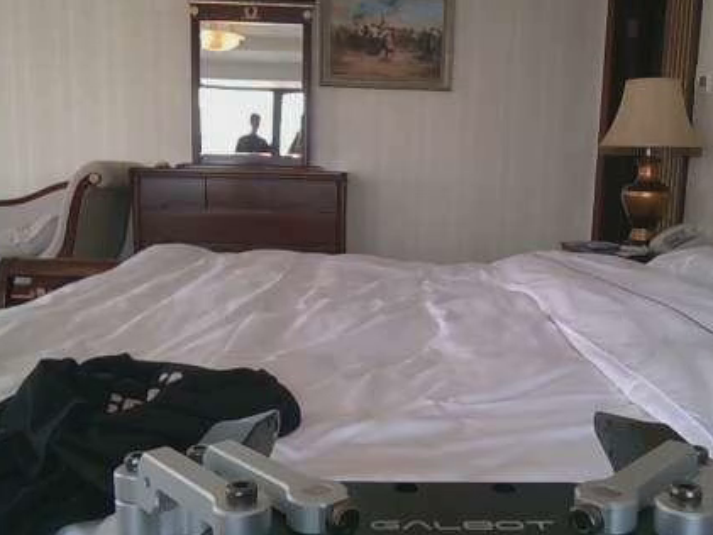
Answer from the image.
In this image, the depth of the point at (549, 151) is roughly 3.95m.
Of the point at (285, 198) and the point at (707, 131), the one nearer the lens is the point at (707, 131).
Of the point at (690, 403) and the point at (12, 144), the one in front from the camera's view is the point at (690, 403).
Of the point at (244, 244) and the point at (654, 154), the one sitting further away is the point at (244, 244).
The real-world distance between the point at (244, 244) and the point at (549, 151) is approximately 1.89m.
